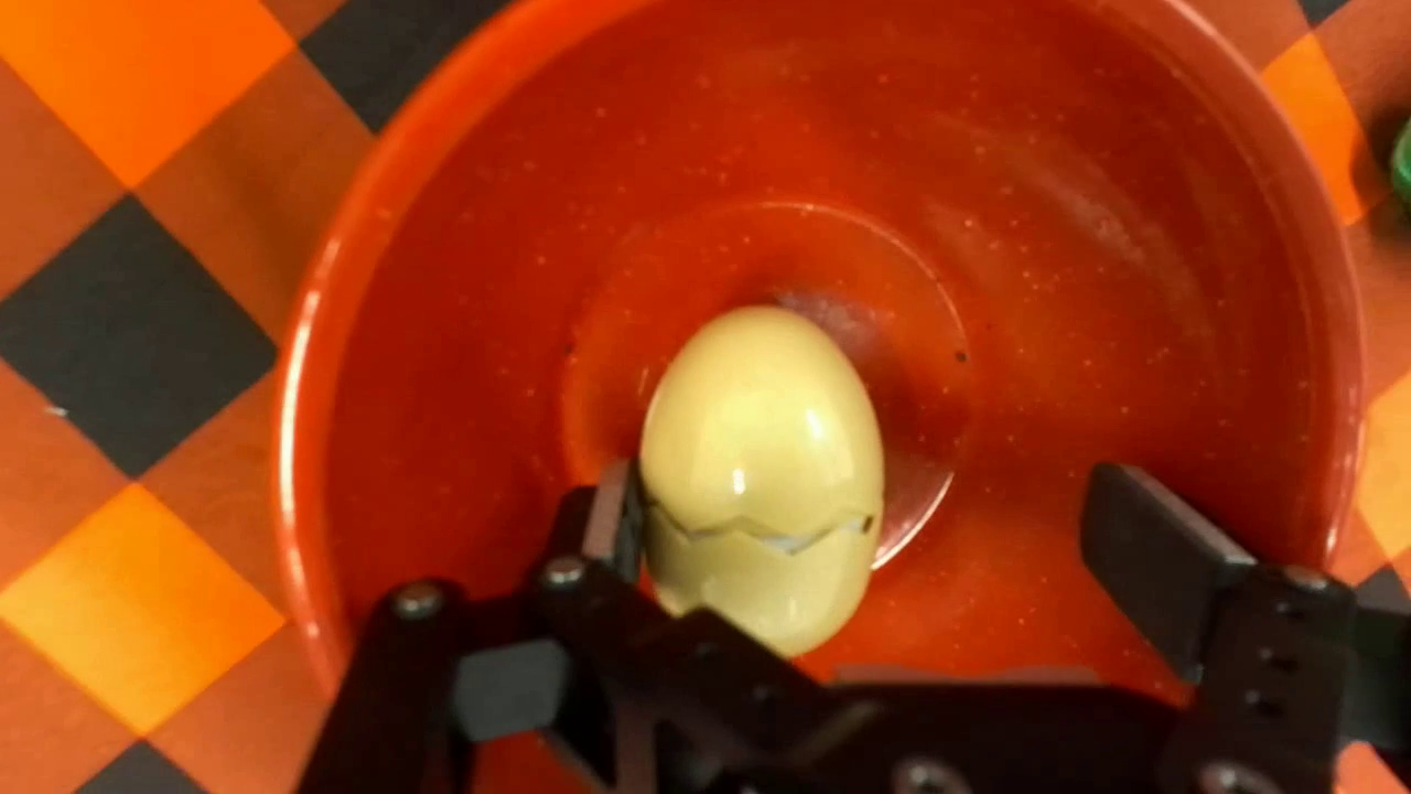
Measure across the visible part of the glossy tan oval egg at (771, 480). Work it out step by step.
Real size ≈ 4.3 cm
Edges: (644, 480), (882, 480)
Size in the image = 882 − 644 = 238 px
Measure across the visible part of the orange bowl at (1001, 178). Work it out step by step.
Real size ≈ 16.1 cm
Edges: (291, 338), (1360, 350)
Size in the image = √((1360 − 291)² + (350 − 338)²) = 1069 px
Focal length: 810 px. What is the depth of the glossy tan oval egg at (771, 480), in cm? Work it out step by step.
Depth = focal length × real size ÷ size in the image = 810 × 4.3 ÷ 238 = 14.6 cm
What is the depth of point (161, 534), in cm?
16.8
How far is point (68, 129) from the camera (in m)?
0.149
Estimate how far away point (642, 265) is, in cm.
16.1
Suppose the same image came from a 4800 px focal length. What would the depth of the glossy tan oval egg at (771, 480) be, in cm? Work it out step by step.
Depth = focal length × real size ÷ size in the image = 4800 × 4.3 ÷ 238 = 86.7 cm
